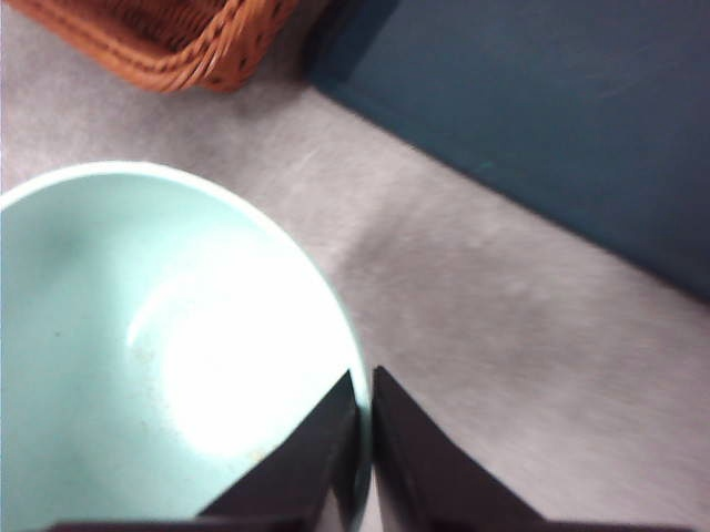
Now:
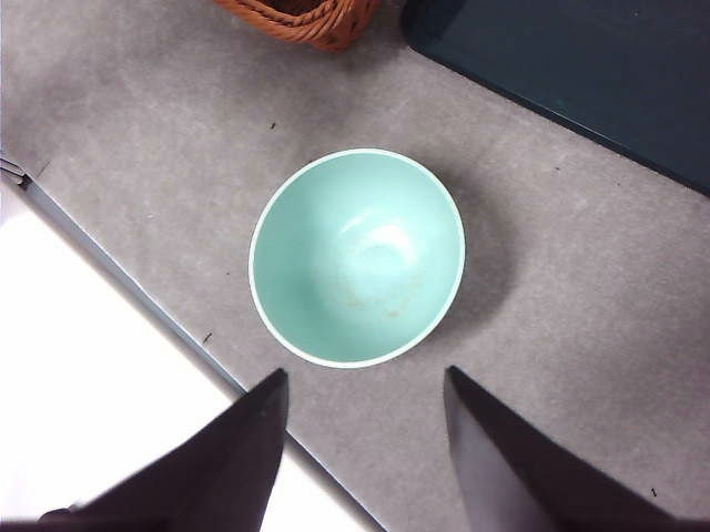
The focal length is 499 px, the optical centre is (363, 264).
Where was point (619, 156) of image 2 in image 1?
[557, 230]
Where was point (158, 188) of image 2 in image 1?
hidden
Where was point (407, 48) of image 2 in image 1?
[310, 90]
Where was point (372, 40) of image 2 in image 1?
[268, 78]
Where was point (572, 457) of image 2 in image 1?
on the gripper
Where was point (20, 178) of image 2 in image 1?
out of view
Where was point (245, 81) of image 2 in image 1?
[116, 125]
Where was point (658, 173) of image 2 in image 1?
[602, 251]
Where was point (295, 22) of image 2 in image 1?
[157, 67]
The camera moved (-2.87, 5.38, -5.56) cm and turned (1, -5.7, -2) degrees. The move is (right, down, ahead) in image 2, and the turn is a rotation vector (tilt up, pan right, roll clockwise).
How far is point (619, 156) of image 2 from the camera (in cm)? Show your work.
In image 1: (557, 230)
Lens distortion: small
Without the rotation = (557, 230) rotated by (-1, 5.7, 2) degrees = (617, 245)
Shift in y = 245 - 156 = 89 px
Pixels from centre = 245 - 264 = -19 px
Depth = (focal length · move down - pixels from centre · move ahead) / shift = (499 · 5.38 - (-19) · (-5.56)) / 89 = (2684.62 - 105.64) / 89 = 2578.98 / 89 = 29.0 cm
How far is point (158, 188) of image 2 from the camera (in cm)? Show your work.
In image 1: hidden, so can't triangulate
Estimated depth ≈ 38.3 cm
